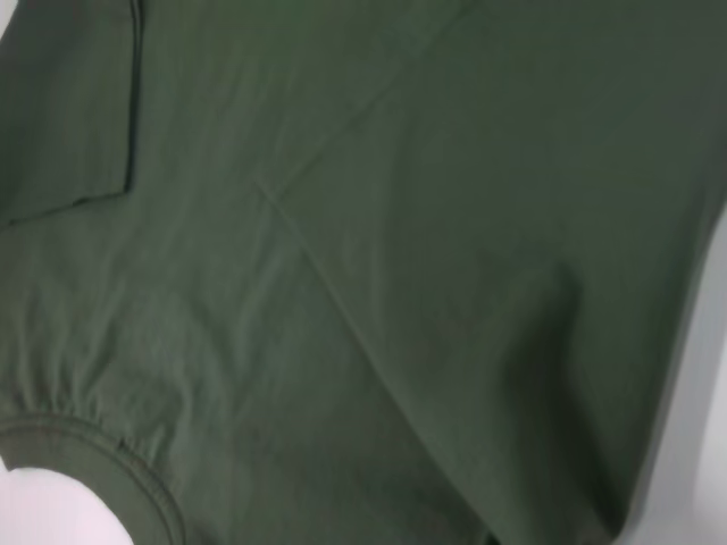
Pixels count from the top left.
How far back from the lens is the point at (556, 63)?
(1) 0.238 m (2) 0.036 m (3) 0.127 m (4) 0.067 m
(1) 0.238 m
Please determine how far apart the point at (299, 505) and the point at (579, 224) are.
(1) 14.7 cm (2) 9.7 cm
(1) 14.7 cm
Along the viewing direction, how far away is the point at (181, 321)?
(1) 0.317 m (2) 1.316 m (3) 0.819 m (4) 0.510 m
(1) 0.317 m
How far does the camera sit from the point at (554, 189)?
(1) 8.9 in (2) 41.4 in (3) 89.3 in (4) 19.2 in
(1) 8.9 in
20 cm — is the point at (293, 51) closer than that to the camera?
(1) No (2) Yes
(1) No
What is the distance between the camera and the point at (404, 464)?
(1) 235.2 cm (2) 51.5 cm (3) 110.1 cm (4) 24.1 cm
(4) 24.1 cm
